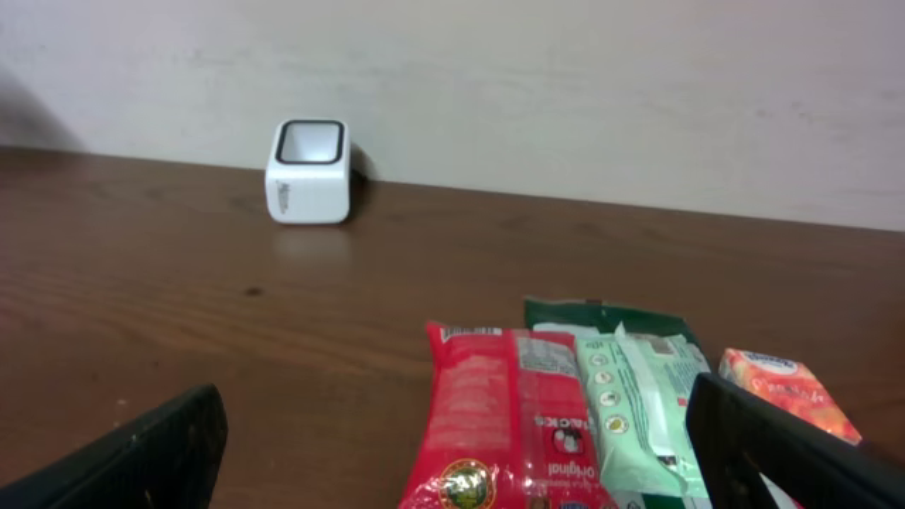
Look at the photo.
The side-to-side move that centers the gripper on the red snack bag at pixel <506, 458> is one inch to the right.
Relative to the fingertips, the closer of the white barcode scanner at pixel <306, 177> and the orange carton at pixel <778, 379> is the orange carton.
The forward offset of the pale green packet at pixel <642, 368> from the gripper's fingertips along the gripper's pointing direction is seven inches.
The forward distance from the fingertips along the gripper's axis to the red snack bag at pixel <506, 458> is four inches.
